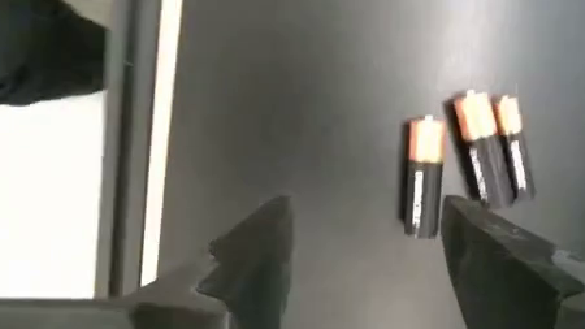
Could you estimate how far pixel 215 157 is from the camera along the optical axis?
0.19 metres

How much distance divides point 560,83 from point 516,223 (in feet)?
0.21

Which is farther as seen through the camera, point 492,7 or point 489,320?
point 492,7

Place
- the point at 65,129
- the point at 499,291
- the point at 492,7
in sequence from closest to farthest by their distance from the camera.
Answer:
the point at 499,291 < the point at 492,7 < the point at 65,129

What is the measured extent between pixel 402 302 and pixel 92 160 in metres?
0.16

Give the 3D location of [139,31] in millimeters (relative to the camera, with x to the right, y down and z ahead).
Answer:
(-63, -55, 177)

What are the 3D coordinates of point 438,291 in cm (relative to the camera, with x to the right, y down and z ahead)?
(6.8, 5.9, 19.2)

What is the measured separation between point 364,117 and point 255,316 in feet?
0.40

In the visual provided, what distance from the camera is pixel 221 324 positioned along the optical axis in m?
0.06

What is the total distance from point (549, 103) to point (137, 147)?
0.588 feet

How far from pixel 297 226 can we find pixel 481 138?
0.09m

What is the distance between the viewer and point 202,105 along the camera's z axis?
0.18 meters

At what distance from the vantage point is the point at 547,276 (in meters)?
0.06

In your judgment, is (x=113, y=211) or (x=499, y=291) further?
(x=113, y=211)

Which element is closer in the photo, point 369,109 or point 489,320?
point 489,320

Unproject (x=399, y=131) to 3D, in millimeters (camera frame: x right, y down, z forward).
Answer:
(47, -14, 180)

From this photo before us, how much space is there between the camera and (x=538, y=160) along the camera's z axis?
0.584 ft

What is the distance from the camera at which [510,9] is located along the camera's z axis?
16.6cm

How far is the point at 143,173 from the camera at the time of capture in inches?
7.45

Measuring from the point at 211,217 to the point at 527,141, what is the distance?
14.5cm

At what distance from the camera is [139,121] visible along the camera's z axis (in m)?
0.18

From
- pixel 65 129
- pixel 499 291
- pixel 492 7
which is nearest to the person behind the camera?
pixel 499 291

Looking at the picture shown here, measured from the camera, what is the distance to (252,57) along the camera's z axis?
178 mm
